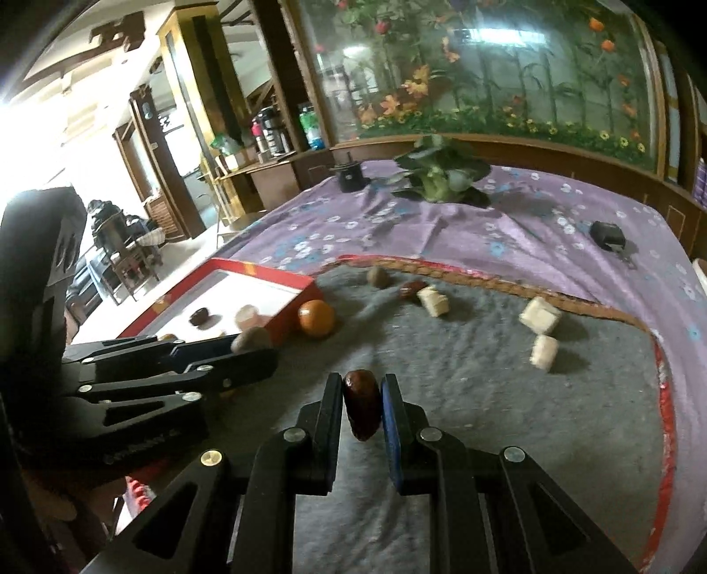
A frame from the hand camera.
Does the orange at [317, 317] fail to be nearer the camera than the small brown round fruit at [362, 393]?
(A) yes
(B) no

A

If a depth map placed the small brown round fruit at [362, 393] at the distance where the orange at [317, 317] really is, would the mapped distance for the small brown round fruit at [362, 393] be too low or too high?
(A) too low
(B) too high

B

